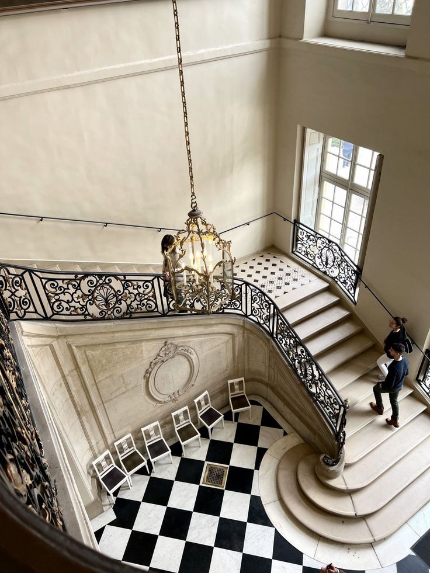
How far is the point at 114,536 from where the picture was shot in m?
6.20

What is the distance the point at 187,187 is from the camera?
7.27 m

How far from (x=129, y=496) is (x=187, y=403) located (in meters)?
1.74

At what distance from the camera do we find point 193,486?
675 centimetres

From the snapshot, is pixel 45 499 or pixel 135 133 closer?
pixel 45 499

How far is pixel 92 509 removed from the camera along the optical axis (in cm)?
639

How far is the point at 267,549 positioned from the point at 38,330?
434 centimetres

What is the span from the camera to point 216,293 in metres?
4.32

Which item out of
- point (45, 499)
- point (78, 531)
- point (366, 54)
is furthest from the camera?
point (366, 54)

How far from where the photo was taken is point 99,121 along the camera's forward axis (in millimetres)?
5984

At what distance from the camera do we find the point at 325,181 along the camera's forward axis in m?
7.63

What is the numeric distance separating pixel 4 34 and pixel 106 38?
1242 millimetres

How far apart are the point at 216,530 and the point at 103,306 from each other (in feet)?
12.1

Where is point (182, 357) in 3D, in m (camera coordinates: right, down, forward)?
(-0.53, 1.16, 6.84)

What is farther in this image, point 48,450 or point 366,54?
point 366,54

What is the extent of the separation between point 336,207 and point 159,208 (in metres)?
3.14

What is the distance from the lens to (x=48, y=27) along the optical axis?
16.7 feet

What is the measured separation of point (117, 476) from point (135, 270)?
3.31 meters

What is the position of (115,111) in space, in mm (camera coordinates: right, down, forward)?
(-1434, -2514, 6051)

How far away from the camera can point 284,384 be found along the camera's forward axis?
7.13m

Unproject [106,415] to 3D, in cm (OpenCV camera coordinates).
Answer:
(-170, 202, 658)

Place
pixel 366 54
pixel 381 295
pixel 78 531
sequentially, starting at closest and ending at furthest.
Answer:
pixel 78 531 < pixel 366 54 < pixel 381 295

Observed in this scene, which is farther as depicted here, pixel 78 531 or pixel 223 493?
pixel 223 493
